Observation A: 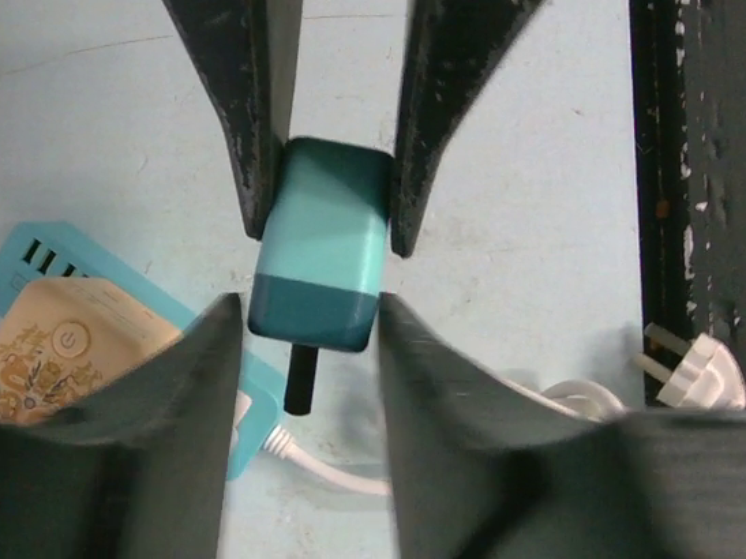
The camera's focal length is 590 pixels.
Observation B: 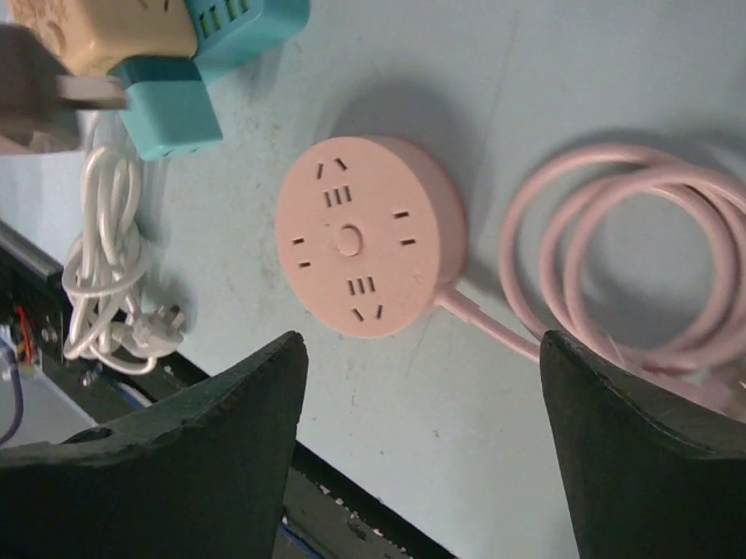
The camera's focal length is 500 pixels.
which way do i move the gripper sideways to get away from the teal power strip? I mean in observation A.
right
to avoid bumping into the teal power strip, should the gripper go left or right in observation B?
right
